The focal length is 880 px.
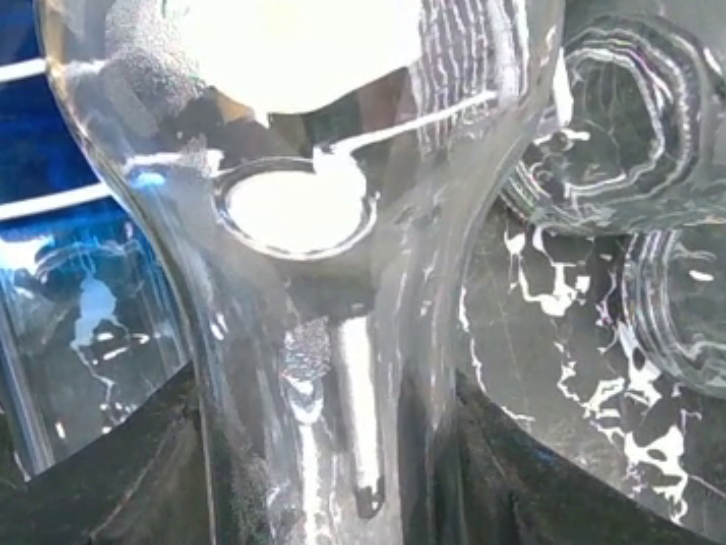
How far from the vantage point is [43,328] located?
0.892 feet

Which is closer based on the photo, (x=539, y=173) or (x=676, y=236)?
(x=539, y=173)

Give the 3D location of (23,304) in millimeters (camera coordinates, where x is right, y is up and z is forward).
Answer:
(-104, -10, 265)

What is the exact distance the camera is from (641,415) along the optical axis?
38.2 centimetres

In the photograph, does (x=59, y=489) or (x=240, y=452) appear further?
(x=240, y=452)

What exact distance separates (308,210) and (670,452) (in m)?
0.323

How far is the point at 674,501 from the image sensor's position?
385 mm

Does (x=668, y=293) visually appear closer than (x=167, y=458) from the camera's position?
No

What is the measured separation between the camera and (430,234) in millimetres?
109

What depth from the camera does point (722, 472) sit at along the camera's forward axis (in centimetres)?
38.9

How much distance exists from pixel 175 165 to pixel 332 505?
0.045 meters

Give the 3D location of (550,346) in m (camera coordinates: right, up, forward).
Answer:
(0.079, -0.031, 0.374)

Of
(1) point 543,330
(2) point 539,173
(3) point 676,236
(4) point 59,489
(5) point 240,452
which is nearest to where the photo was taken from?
(4) point 59,489

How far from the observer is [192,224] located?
106mm

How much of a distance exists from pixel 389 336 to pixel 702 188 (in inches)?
6.87

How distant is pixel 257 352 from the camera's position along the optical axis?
0.354 feet

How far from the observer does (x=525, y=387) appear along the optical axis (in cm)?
37.2

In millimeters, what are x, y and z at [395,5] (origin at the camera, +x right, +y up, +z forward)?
(4, 32, 105)

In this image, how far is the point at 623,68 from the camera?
253 mm

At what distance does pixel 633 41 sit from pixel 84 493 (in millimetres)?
209

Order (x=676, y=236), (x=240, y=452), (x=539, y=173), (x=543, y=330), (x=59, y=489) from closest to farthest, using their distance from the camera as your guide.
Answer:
(x=59, y=489) → (x=240, y=452) → (x=539, y=173) → (x=676, y=236) → (x=543, y=330)

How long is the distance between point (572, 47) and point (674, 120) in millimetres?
45

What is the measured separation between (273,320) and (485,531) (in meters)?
0.036
